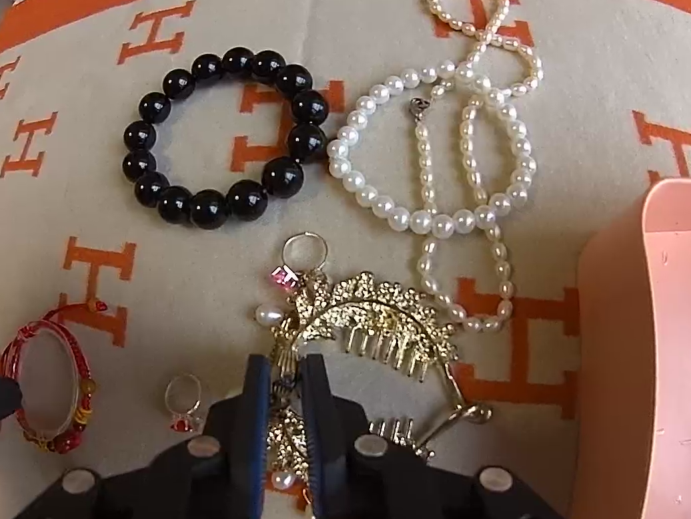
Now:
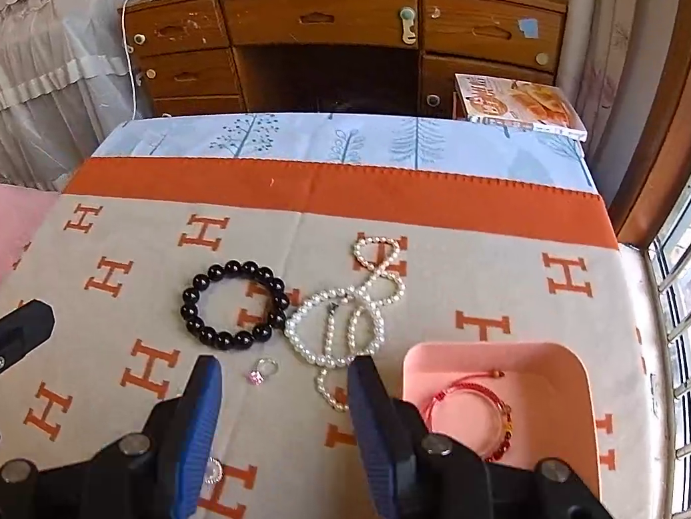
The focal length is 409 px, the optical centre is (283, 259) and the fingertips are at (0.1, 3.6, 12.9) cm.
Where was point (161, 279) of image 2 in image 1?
[95, 124]
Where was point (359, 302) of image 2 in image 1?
[469, 93]
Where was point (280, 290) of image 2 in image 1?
[305, 87]
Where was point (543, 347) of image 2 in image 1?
out of view
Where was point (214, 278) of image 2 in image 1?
[177, 94]
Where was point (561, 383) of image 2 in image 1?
out of view
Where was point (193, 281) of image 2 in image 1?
[141, 109]
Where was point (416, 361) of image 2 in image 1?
[659, 208]
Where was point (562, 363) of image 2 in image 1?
out of view
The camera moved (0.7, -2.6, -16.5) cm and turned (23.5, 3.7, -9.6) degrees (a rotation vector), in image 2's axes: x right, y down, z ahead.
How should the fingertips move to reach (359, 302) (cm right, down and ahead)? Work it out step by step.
In image 1: (469, 93)
Lens distortion: too large to triangulate
Estimated depth ≈ 32.1 cm
Right of the camera = (x - centre x) · depth / focal length = (359 - 283) · 32.1 / 409 = 6.0 cm
Down from the camera = (y - centre y) · depth / focal length = (302 - 259) · 32.1 / 409 = 3.4 cm
Offset = (right, down, depth) - fingertips = (6.0, 3.4, 32.1) - (0.1, 3.6, 12.9) = (5.9, -0.2, 19.2) cm
Is that point where the fingertips would close? no
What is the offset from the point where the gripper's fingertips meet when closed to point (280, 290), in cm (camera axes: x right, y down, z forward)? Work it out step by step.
In image 1: (305, 87)
Lens distortion: too large to triangulate
Estimated depth ≈ 33.2 cm
Right of the camera = (x - centre x) · depth / focal length = (280 - 283) · 33.2 / 409 = -0.2 cm
Down from the camera = (y - centre y) · depth / focal length = (290 - 259) · 33.2 / 409 = 2.5 cm
Offset = (right, down, depth) - fingertips = (-0.2, 2.5, 33.2) - (0.1, 3.6, 12.9) = (-0.3, -1.1, 20.3) cm
Is that point where the fingertips would close? no
